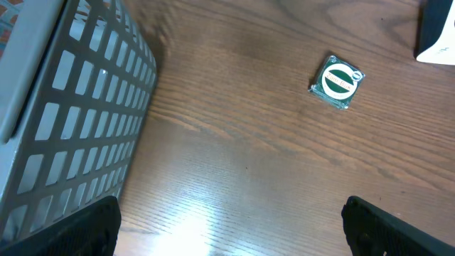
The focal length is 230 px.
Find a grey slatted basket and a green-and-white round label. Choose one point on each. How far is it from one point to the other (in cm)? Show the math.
Grey slatted basket: at (81, 99), depth ~ 18.5 cm
Green-and-white round label: at (340, 77), depth ~ 35.7 cm
Offset across the image ~ 29.7 cm
Depth offset = 35.7 - 18.5 = 17.2 cm
Total distance = sqrt(offset across the image**2 + depth offset**2) = sqrt(29.7**2 + 17.2**2) = 34.3 cm
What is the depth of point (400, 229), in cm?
6.5
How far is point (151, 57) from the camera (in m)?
0.323
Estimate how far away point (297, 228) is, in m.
0.374
